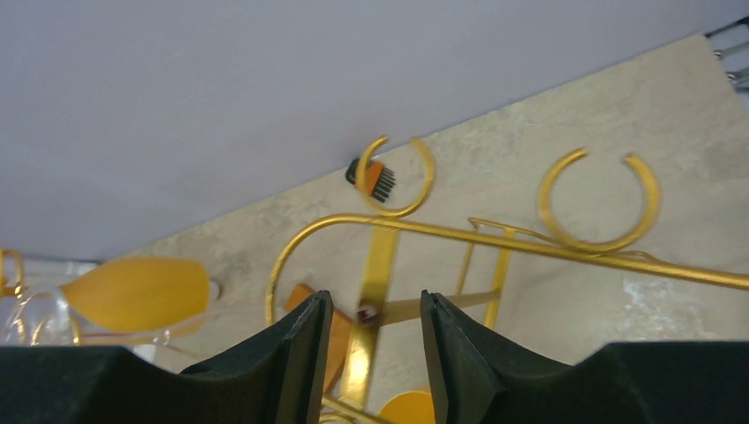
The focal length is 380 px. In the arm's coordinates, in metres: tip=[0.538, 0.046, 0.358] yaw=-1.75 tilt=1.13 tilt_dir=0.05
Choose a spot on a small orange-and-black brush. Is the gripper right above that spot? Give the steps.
Small orange-and-black brush: pixel (381, 177)
Spot straight below the gripper: (507, 307)
Error right in the image ≈ -0.156 m
Error up in the image ≈ 0.182 m
Image right, in the arm's axes = (cos(yaw), sin(yaw)) = (cos(-1.75), sin(-1.75)) = (-0.178, -0.984)
Image up, in the arm's axes = (-sin(yaw), cos(yaw)) = (0.984, -0.178)
Move = error right × image right + error up × image up = -0.156 × (-0.178, -0.984) + 0.182 × (0.984, -0.178) = (0.207, 0.121) m
New position = tip + move = (0.538, 0.046) + (0.207, 0.121) = (0.745, 0.167) m
Length of the move = √(0.207² + 0.121²) = 0.240 m
Lined up (within 0.02 m)? 0.240 ≥ 0.02, so no
